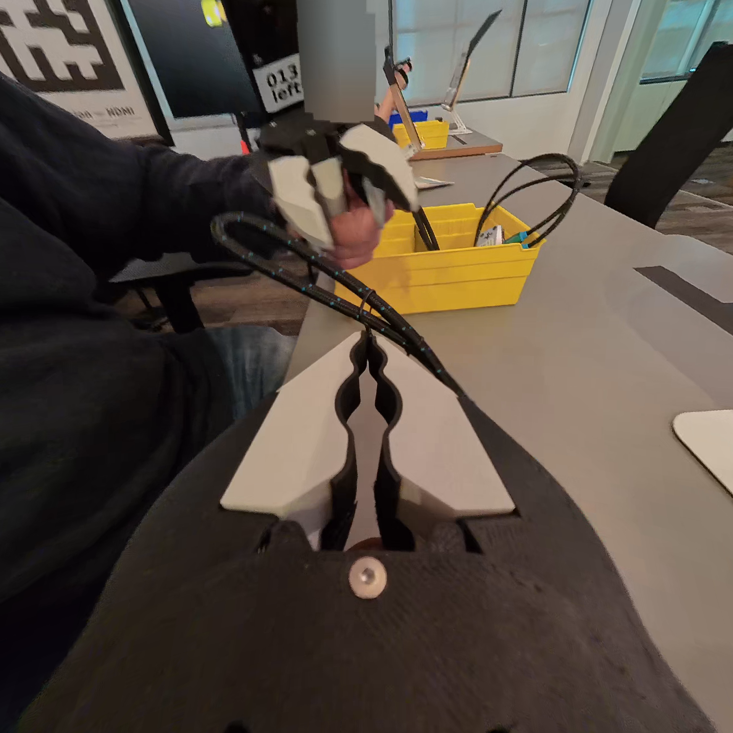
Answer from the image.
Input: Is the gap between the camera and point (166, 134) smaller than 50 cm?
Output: nope
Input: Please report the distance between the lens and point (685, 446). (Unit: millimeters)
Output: ~285 mm
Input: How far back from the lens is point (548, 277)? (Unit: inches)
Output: ~21 in
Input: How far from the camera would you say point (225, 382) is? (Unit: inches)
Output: ~16 in
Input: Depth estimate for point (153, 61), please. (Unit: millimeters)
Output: ~2760 mm
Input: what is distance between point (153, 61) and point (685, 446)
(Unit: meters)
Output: ~4.35 m
